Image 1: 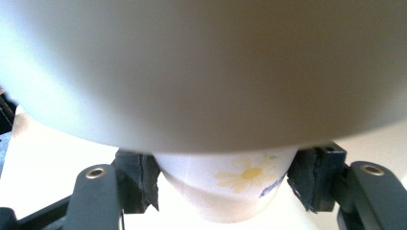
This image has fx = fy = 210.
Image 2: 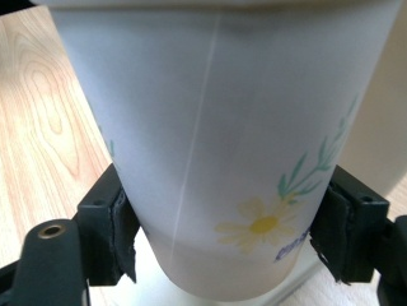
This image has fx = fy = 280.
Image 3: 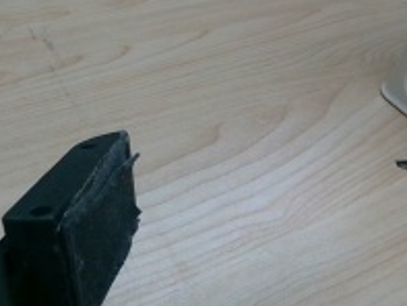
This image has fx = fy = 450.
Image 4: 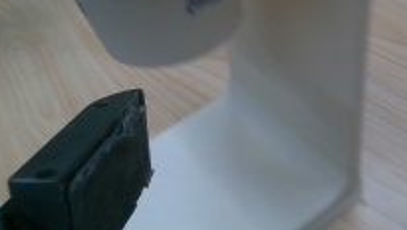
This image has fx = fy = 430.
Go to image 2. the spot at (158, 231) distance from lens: 6.7 cm.
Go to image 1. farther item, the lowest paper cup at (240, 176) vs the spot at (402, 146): The spot at (402, 146).
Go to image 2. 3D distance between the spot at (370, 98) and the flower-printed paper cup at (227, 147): 7.3 cm.
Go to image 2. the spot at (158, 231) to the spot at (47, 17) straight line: 37.9 cm.
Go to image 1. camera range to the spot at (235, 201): 7.1 cm.
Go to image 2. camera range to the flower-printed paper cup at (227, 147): 4.3 cm.
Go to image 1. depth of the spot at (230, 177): 6.1 cm.
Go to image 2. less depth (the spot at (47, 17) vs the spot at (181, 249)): The spot at (181, 249).
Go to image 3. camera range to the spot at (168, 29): 34.3 cm.
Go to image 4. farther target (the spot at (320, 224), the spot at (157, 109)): The spot at (157, 109).
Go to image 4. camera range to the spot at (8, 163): 28.9 cm.
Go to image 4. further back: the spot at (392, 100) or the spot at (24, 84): The spot at (24, 84).
